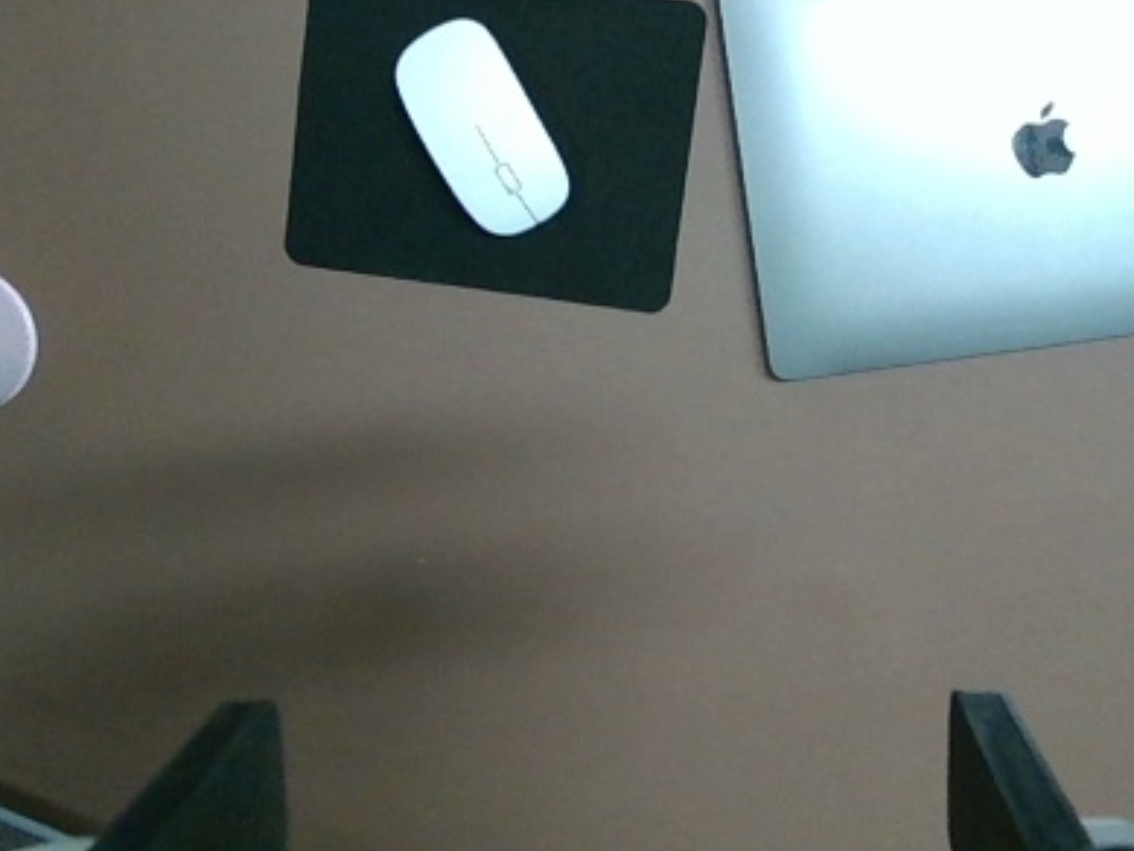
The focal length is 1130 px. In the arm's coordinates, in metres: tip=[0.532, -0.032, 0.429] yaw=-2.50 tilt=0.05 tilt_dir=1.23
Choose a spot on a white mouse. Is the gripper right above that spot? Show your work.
White mouse: pixel (482, 129)
Where the gripper would land: (713, 316)
Gap right in the image ≈ -0.112 m
Gap up in the image ≈ 0.099 m
Image right, in the arm's axes = (cos(yaw), sin(yaw)) = (cos(-2.50), sin(-2.50)) = (-0.801, -0.598)
Image up, in the arm's axes = (-sin(yaw), cos(yaw)) = (0.598, -0.801)
Move = gap right * image right + gap up * image up = -0.112 * (-0.801, -0.598) + 0.099 * (0.598, -0.801) = (0.149, -0.012) m
New position = tip + move = (0.532, -0.032) + (0.149, -0.012) = (0.681, -0.044) m
Length of the move = sqrt(0.149^2 + (-0.012)^2) = 0.149 m
Lined up (within 0.02 m)? 0.149 >= 0.02, so no
